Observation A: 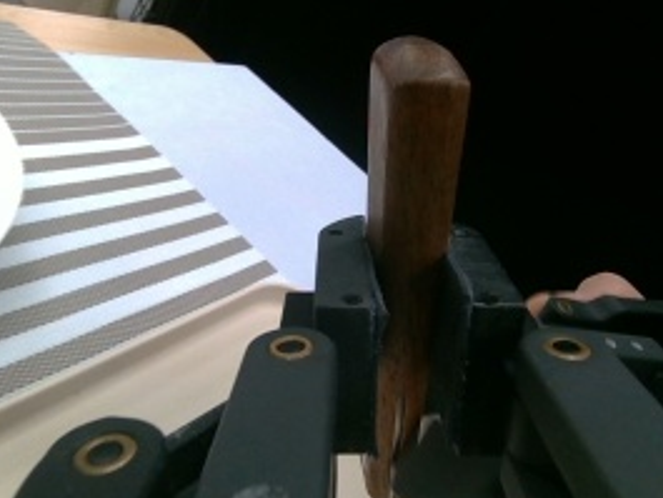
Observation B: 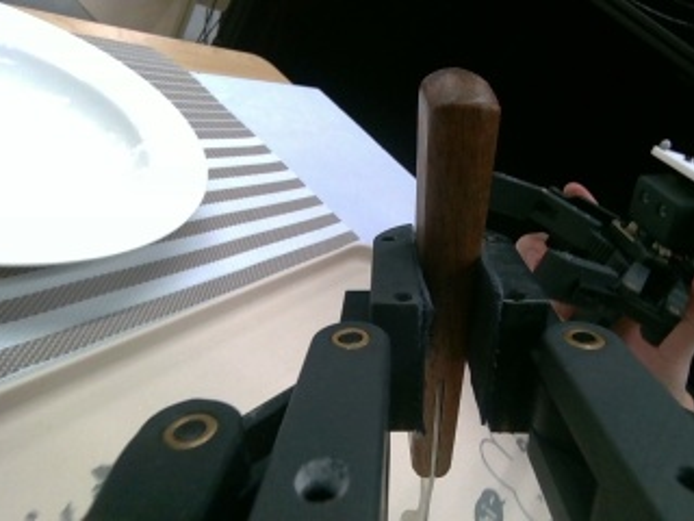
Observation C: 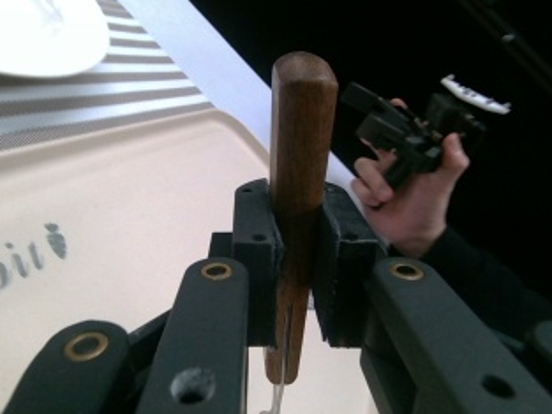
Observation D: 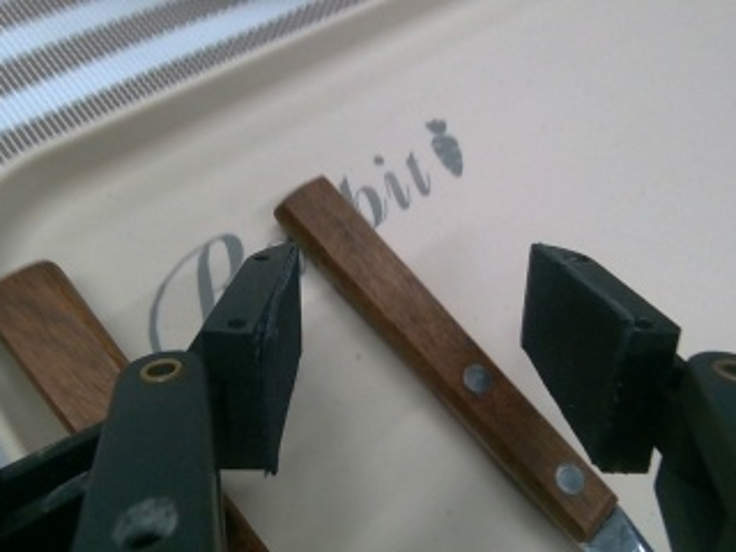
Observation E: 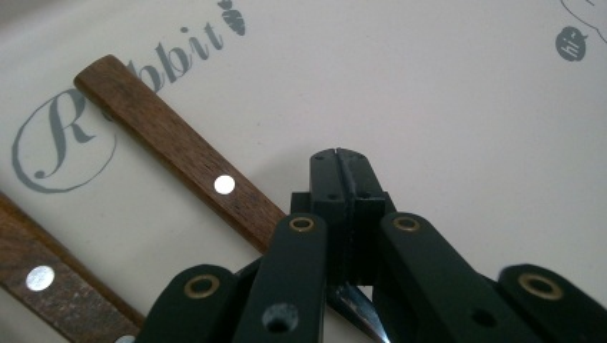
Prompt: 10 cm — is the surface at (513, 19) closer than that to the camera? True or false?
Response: False

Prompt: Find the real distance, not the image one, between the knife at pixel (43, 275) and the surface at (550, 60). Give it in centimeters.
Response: 23.9 cm or so.

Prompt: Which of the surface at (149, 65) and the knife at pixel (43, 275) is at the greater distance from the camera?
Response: I think the surface at (149, 65).

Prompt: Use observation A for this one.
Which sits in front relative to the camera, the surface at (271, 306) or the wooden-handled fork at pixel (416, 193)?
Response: The wooden-handled fork at pixel (416, 193), by the look of it.

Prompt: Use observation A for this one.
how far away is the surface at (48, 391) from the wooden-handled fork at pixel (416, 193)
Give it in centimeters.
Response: Best guess: 16.9 cm.

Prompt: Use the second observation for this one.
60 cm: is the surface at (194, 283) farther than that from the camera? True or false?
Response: False

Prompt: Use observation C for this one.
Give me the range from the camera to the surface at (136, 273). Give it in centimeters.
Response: Estimated at 20.2 cm.

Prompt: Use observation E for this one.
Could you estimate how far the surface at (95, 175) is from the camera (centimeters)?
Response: That's 9.9 cm.

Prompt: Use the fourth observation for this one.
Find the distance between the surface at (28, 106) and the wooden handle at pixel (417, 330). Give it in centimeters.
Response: My estimate is 11.9 cm.

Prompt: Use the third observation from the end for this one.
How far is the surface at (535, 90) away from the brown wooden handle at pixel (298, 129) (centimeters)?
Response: Roughly 122.5 cm.

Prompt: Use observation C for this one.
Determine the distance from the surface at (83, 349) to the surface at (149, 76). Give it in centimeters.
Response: roughly 34.3 cm

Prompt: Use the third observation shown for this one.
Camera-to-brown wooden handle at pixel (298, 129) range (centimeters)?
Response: I'd say 8.4 cm.

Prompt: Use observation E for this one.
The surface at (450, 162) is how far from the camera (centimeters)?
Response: Roughly 13.2 cm.

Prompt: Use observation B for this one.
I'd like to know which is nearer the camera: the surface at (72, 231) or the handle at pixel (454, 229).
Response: Pretty sure it's the handle at pixel (454, 229).

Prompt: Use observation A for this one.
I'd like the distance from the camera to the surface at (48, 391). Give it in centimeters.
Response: It's 19.4 cm away.

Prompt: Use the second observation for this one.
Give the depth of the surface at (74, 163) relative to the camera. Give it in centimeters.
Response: It's about 28.2 cm away.

